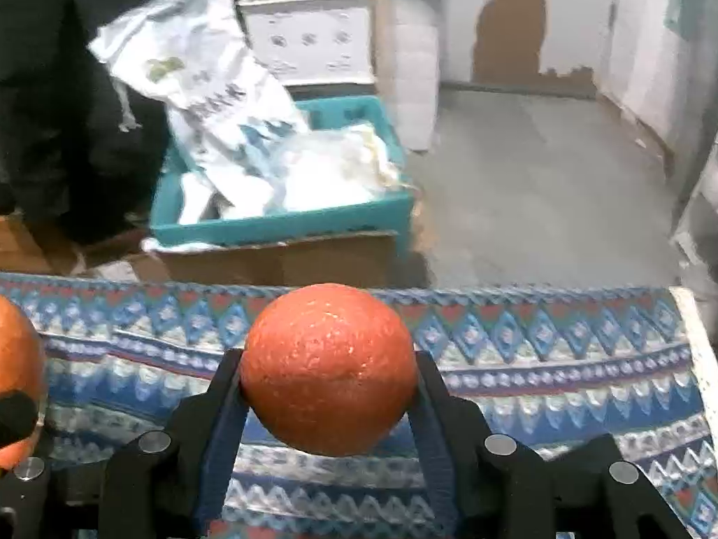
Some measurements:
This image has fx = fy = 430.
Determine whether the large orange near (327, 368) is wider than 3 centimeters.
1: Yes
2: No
1: Yes
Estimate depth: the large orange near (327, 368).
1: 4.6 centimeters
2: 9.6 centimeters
2: 9.6 centimeters
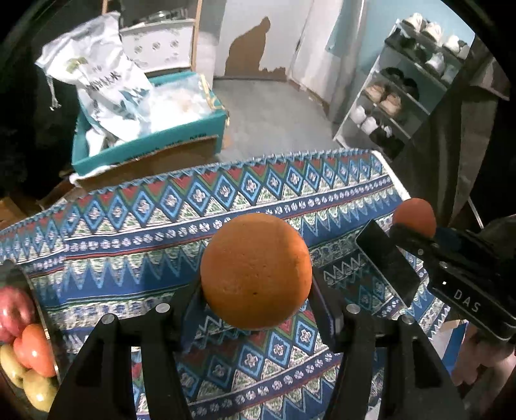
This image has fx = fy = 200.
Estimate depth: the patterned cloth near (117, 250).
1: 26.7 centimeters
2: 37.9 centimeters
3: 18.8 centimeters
3: 18.8 centimeters
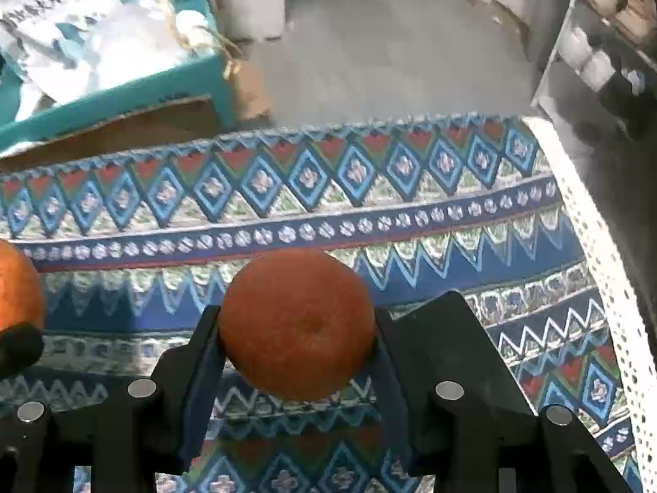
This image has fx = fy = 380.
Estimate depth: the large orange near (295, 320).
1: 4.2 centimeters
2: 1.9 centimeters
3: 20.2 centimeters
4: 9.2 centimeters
4: 9.2 centimeters
